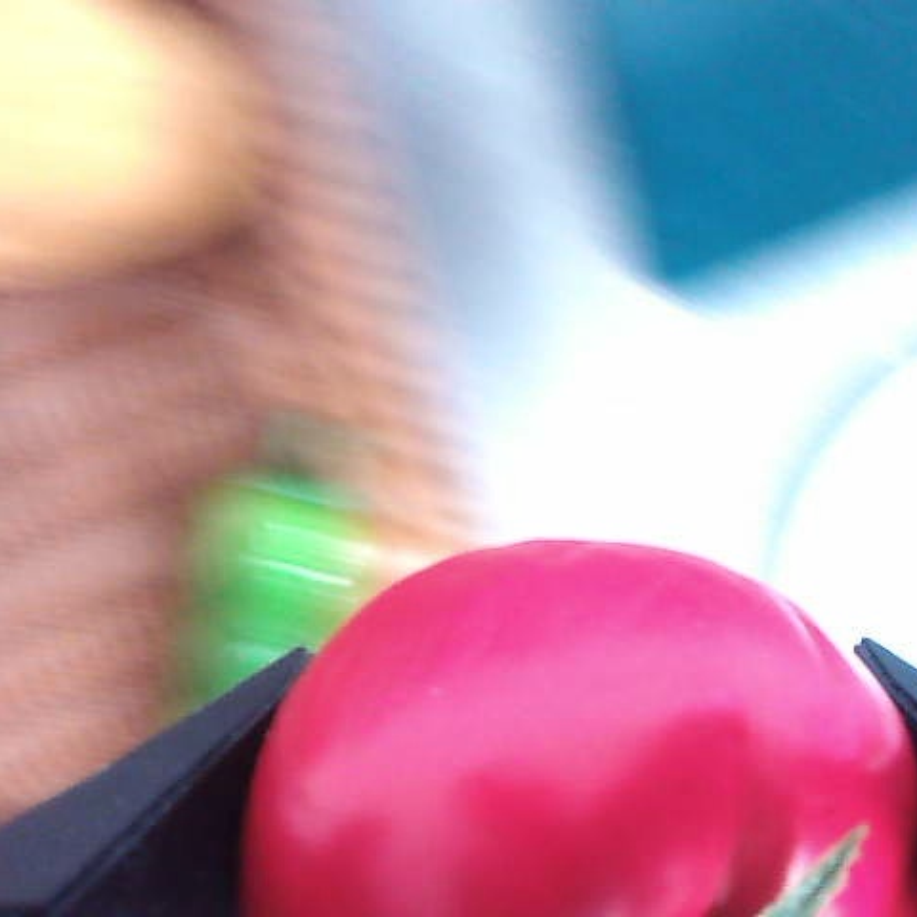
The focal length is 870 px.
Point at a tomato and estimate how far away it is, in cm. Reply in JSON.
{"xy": [556, 726], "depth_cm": 7.7}
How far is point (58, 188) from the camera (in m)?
0.182
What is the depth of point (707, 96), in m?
0.269
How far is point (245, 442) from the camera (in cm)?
24.4
